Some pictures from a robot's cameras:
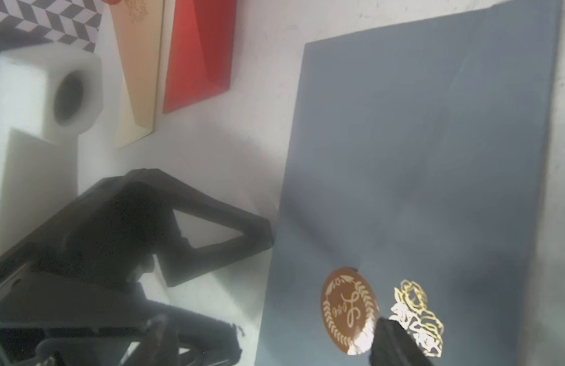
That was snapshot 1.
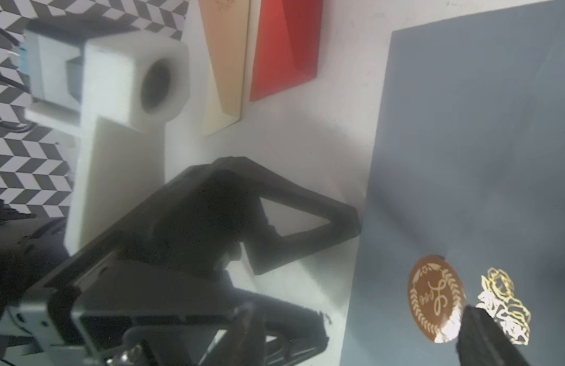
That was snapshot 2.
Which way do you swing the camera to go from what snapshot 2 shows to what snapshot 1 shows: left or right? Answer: Right.
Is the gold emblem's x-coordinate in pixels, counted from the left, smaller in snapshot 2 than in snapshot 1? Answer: No.
